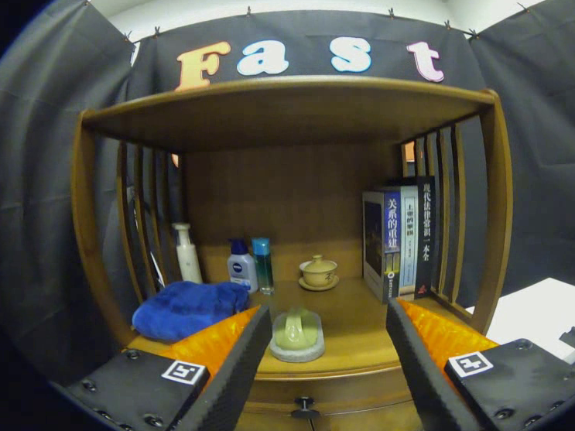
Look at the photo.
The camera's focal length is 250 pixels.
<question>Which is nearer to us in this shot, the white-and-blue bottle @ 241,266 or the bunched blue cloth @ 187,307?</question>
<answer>the bunched blue cloth</answer>
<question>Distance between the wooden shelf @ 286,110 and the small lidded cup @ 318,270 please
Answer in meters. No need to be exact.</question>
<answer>about 0.37 meters</answer>
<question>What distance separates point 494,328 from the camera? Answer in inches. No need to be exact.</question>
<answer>about 16 inches</answer>
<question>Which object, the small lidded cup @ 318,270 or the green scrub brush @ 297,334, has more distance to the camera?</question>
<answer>the small lidded cup</answer>
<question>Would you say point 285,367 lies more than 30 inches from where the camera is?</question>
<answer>no</answer>
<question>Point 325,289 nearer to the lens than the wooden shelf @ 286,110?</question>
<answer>no</answer>
